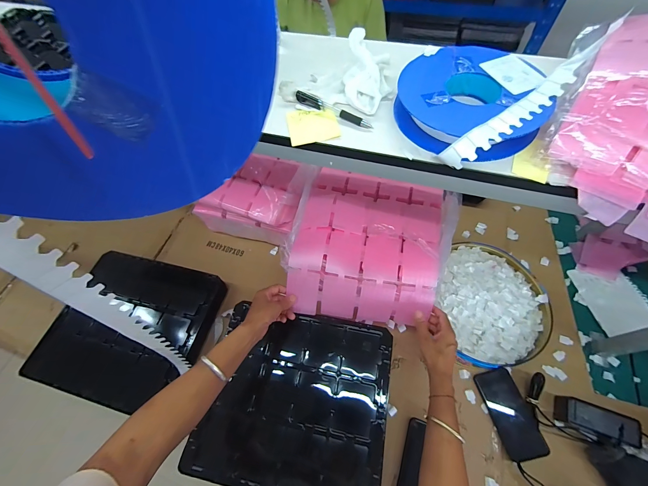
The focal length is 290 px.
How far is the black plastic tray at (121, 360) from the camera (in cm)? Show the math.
Opposite edges: (158, 261), (93, 402)
Real span across the view: about 39.9 cm
Span in the image = sqrt((158 - 93)^2 + (402 - 261)^2) = 155 px
Depth = focal length * real span / span in the image = 290 * 39.9 / 155 = 74.7 cm
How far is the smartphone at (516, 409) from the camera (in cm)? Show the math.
Opposite edges: (491, 369), (532, 460)
Real span across the view: about 21.5 cm
Span in the image = sqrt((532 - 491)^2 + (460 - 369)^2) = 100 px
Depth = focal length * real span / span in the image = 290 * 21.5 / 100 = 62.4 cm
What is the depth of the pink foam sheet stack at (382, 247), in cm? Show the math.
Opposite edges: (291, 234), (444, 263)
Real span across the view: about 36.6 cm
Span in the image = sqrt((444 - 291)^2 + (263 - 234)^2) = 156 px
Depth = focal length * real span / span in the image = 290 * 36.6 / 156 = 68.0 cm
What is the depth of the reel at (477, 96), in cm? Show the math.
Opposite edges: (393, 104), (555, 104)
Real span across the view: about 23.8 cm
Span in the image = 555 - 393 = 162 px
Depth = focal length * real span / span in the image = 290 * 23.8 / 162 = 42.6 cm
